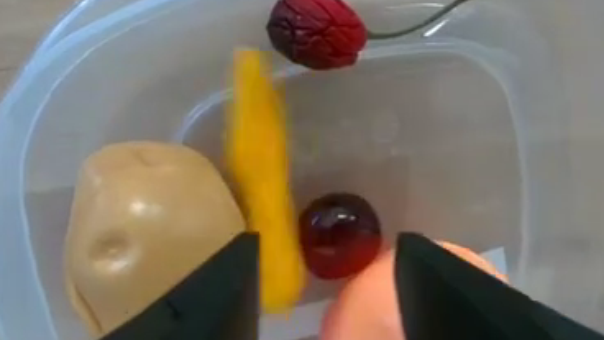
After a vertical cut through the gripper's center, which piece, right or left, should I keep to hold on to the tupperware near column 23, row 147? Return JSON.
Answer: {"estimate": "left"}
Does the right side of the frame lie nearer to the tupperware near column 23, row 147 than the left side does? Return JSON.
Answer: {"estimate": "no"}
